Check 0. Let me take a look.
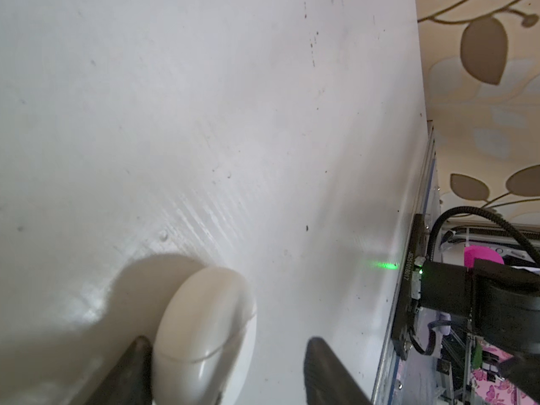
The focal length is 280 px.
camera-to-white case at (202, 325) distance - 8.7 centimetres
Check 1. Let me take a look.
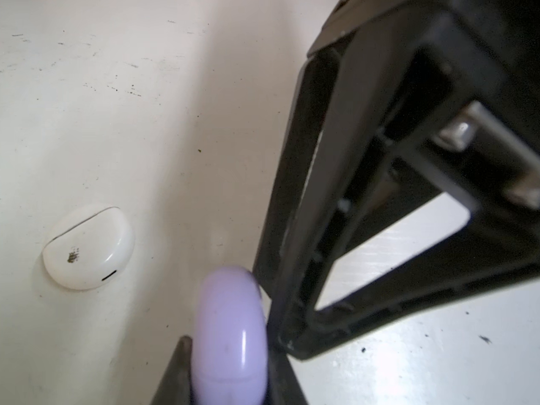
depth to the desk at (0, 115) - 22.6 centimetres
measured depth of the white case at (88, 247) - 14.4 centimetres
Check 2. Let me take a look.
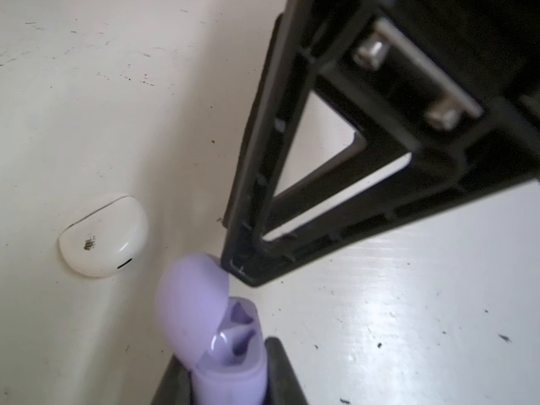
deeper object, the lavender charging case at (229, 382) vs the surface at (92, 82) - the surface at (92, 82)
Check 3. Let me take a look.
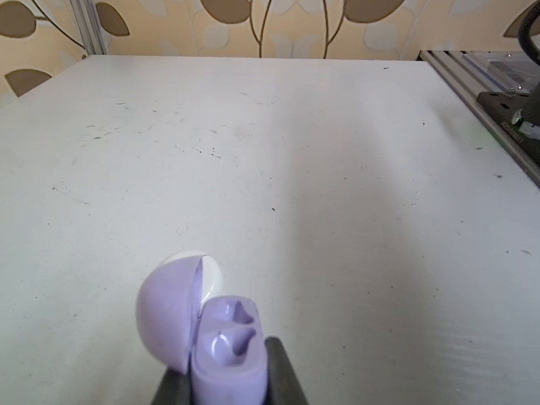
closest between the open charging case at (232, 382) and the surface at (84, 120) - the open charging case at (232, 382)
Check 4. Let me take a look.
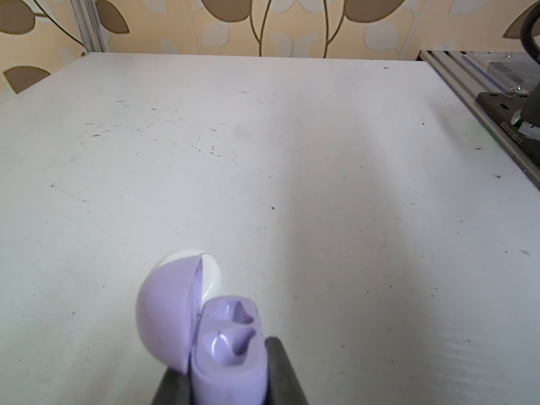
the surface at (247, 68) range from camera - 51.9 centimetres
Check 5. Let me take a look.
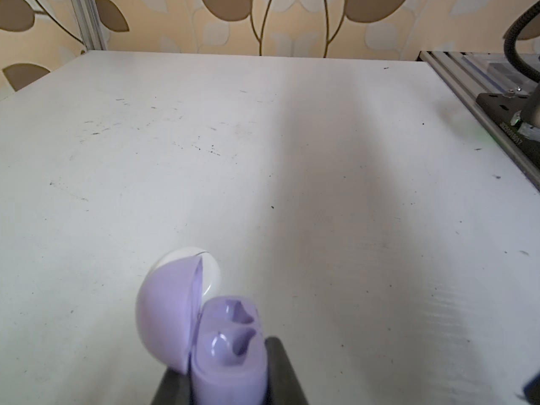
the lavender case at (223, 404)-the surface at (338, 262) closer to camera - the lavender case at (223, 404)
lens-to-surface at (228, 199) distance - 27.2 centimetres
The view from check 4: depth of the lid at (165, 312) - 7.5 centimetres
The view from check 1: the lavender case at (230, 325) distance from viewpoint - 7.5 centimetres
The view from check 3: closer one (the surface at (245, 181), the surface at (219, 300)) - the surface at (219, 300)
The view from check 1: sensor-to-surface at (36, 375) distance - 12.5 centimetres
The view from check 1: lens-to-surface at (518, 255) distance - 6.9 centimetres
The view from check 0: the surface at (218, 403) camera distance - 9.1 centimetres
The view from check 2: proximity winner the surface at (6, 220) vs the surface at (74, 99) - the surface at (6, 220)
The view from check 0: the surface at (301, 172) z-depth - 17.7 centimetres
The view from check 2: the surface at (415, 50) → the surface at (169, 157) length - 18.8 centimetres
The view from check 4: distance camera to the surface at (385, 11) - 57.1 centimetres
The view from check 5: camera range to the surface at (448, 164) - 33.0 centimetres
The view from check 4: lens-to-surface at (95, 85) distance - 45.6 centimetres
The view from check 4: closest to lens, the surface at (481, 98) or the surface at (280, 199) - the surface at (280, 199)
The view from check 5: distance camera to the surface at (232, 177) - 29.4 centimetres
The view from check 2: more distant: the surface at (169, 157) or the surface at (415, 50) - the surface at (169, 157)
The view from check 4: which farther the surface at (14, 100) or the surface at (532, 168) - the surface at (14, 100)
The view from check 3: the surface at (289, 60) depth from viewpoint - 56.0 centimetres
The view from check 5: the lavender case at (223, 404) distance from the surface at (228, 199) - 21.2 centimetres
